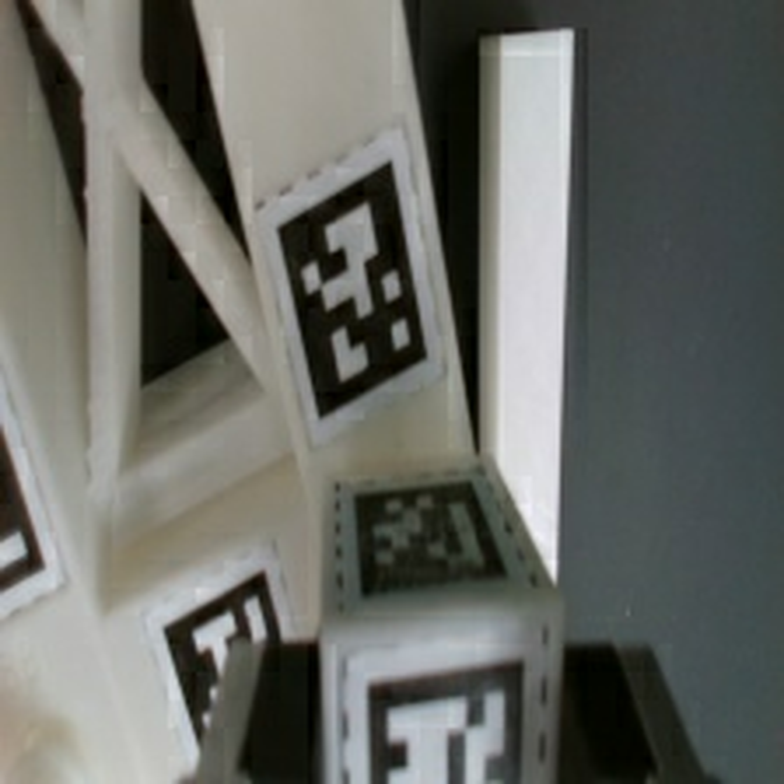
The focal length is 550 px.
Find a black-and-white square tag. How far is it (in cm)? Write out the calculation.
Location: (344, 246)
Edge pixels: (281, 304), (425, 271)
Span in pixels = sqrt((425 - 281)^2 + (304 - 271)^2) = 148 px
Real span ≈ 2.5 cm
Distance from the camera = focal length * real span / span in pixels = 550 * 2.5 / 148 = 9.3 cm
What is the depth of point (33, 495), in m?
0.101
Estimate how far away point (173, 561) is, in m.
0.105
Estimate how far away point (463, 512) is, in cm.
8.0
